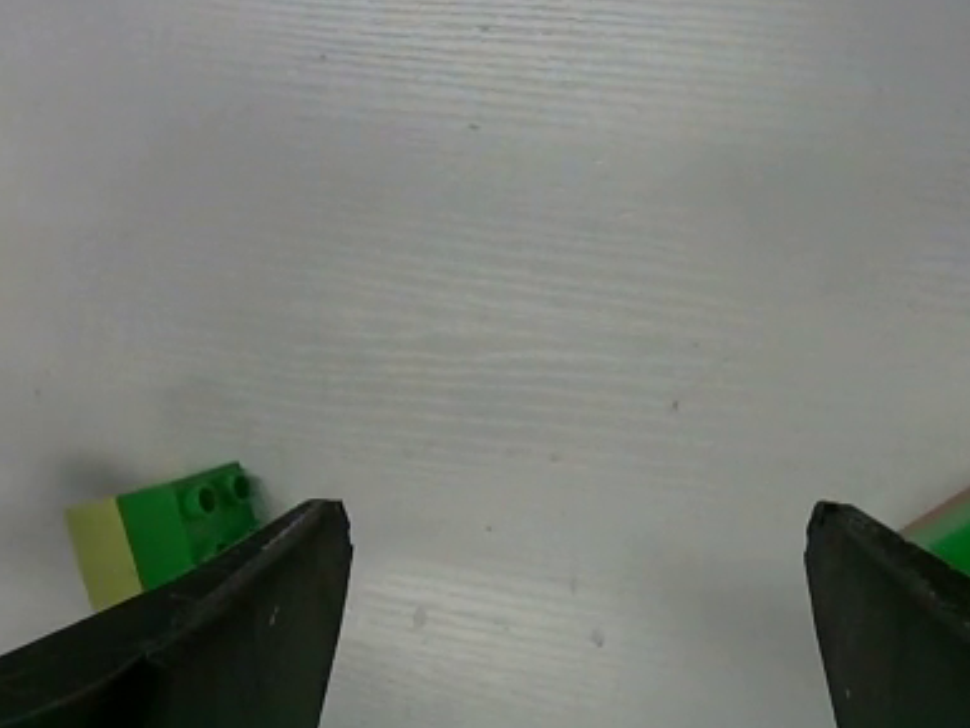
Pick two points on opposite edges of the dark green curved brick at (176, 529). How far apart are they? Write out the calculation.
Actual size ≈ 3.6 cm
Opposite edges: (128, 544), (254, 507)
Size in the image = sqrt((254 - 128)^2 + (544 - 507)^2) = 131 px
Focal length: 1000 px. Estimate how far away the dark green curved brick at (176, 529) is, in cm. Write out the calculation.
Depth = focal length * actual size / size in the image = 1000 * 3.6 / 131 = 27.5 cm
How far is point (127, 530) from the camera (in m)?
0.270
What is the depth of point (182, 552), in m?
0.267
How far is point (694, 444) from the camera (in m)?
0.255
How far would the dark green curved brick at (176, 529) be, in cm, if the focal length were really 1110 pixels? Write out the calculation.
Depth = focal length * actual size / size in the image = 1110 * 3.6 / 131 = 30.5 cm
